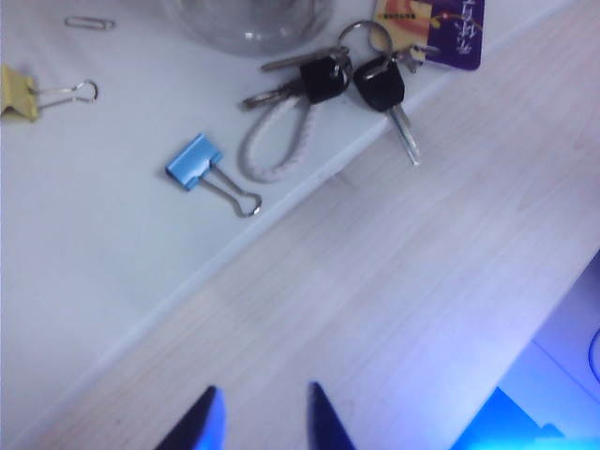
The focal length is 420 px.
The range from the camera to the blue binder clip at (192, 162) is 21.0 centimeters.
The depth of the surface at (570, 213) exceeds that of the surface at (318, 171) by 7.8 centimeters.
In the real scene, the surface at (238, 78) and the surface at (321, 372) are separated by 17.4 centimeters, point to point.
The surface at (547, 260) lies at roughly 28.9 centimeters from the camera.
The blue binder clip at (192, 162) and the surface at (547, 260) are 23.9 centimeters apart.
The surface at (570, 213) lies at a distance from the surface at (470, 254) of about 8.5 centimeters.
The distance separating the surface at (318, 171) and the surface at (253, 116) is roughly 4.7 centimeters.
